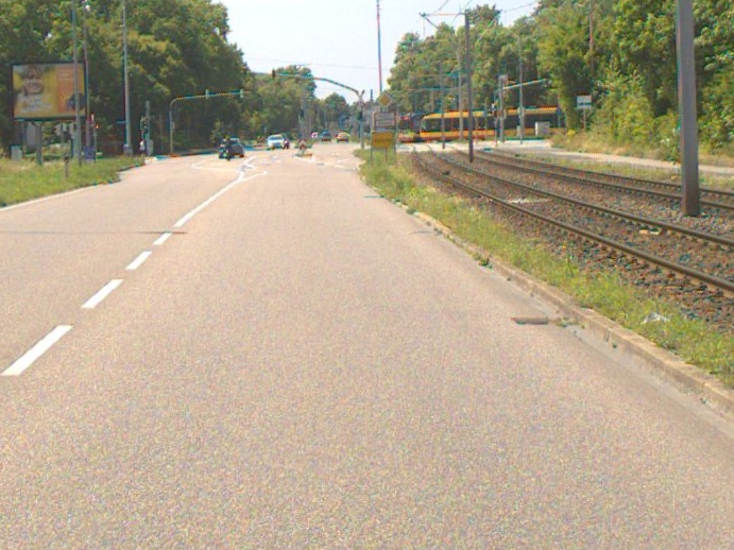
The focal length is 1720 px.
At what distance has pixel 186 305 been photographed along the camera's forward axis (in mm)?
15688

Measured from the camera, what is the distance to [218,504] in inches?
285

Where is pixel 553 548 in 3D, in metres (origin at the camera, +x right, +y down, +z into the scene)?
(0.70, 0.98, 6.58)

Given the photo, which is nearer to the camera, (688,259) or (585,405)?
(585,405)

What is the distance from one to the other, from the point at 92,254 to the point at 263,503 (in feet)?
50.2

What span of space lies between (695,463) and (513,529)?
72.7 inches

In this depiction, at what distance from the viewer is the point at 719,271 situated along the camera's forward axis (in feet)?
61.1

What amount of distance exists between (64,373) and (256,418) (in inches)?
84.8

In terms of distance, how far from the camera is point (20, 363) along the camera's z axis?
1162 centimetres

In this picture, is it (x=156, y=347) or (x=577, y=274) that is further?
(x=577, y=274)

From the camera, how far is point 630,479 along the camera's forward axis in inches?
316

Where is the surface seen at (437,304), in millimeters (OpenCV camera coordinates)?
(659, 253, 16216)

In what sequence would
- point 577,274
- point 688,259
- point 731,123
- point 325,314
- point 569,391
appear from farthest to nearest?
point 731,123, point 688,259, point 577,274, point 325,314, point 569,391

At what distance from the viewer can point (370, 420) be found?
949cm

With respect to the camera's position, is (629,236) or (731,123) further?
(731,123)

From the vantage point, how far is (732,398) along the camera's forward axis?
10171 millimetres

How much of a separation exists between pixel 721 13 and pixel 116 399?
204ft

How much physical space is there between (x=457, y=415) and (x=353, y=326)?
4454mm

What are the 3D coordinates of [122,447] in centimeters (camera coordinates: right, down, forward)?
(-121, 81, 849)

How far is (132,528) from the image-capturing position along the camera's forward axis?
682 centimetres

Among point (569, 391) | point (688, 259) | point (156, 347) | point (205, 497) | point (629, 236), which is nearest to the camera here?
point (205, 497)

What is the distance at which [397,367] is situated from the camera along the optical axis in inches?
462

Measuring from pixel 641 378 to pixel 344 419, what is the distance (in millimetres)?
2650
